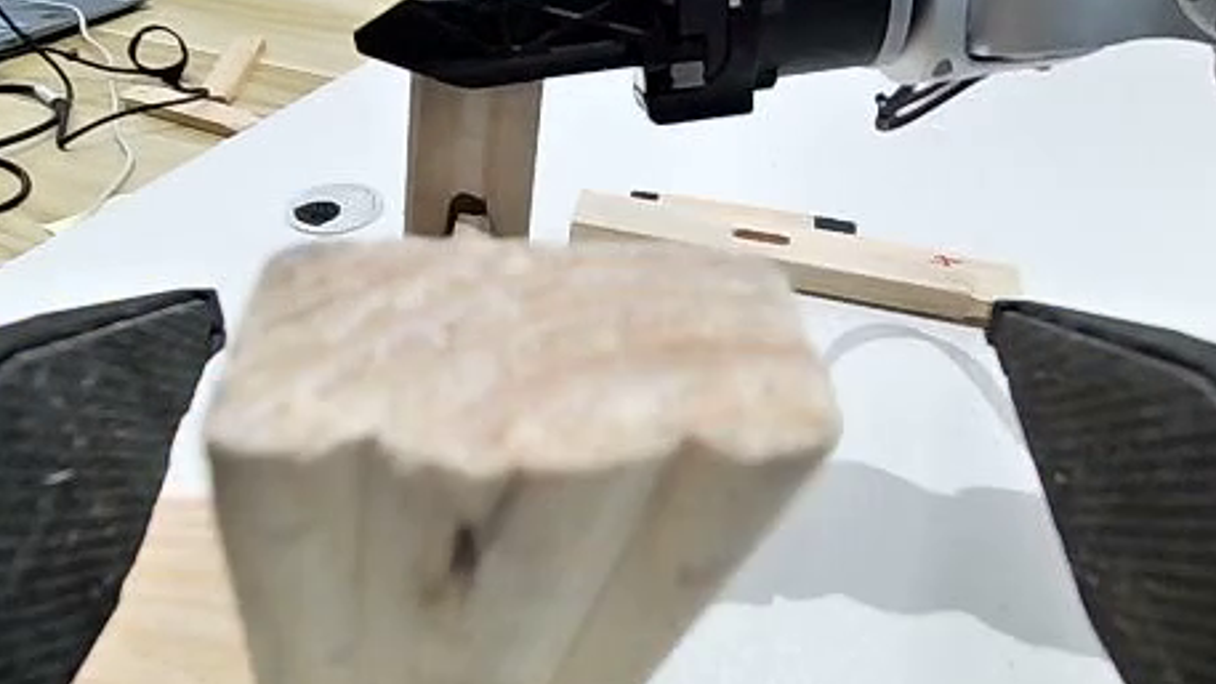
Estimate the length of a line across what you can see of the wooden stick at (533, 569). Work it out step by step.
True span ≈ 4.6 cm
Opposite edges: (236, 587), (741, 557)
Span in pixels = sqrt((741 - 236)^2 + (587 - 557)^2) = 506 px
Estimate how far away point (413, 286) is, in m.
0.079
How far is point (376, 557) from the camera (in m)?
0.068
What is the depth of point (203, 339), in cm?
8.4
